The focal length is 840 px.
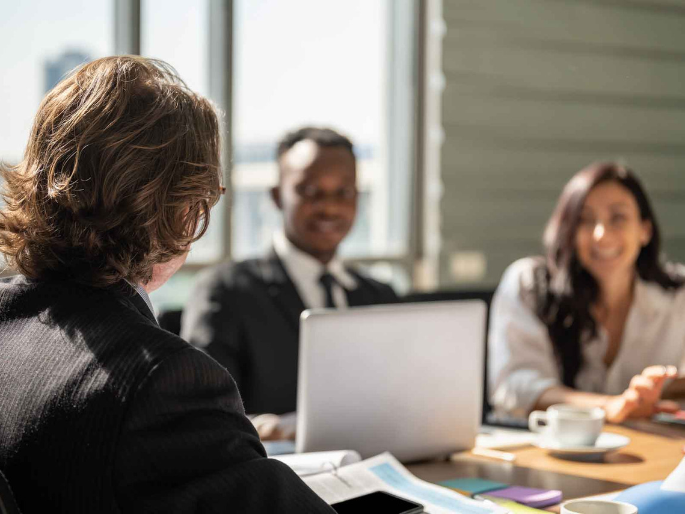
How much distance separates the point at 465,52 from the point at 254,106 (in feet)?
3.63

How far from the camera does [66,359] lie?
0.91m

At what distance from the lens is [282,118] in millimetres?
3796

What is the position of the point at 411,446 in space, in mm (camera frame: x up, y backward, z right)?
(-362, -1612, 131)

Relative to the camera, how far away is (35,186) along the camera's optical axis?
3.31ft

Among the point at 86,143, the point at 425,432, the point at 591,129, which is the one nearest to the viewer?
the point at 86,143

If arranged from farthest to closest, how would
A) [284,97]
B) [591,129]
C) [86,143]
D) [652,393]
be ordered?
[591,129] > [284,97] > [652,393] > [86,143]

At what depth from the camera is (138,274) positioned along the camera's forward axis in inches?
40.3

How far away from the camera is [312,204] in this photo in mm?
2538

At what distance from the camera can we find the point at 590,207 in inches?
98.9

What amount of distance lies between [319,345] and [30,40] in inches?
87.9

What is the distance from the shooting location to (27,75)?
3.14 metres

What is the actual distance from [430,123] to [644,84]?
1.40 m

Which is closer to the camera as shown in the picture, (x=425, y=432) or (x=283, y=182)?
(x=425, y=432)

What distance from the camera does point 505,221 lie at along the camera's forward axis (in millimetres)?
4321

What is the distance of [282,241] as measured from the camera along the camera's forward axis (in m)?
2.60

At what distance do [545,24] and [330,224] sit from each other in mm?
2341

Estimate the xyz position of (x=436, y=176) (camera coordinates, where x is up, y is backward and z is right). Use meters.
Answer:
(0.39, -4.12, 0.46)

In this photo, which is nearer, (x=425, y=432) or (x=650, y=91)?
(x=425, y=432)

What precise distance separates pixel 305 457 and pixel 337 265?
4.13 feet

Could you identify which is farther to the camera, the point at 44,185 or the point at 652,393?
the point at 652,393

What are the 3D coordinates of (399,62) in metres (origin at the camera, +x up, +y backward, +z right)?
(0.96, -4.14, 0.28)

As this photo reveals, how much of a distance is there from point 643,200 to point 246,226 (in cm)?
181
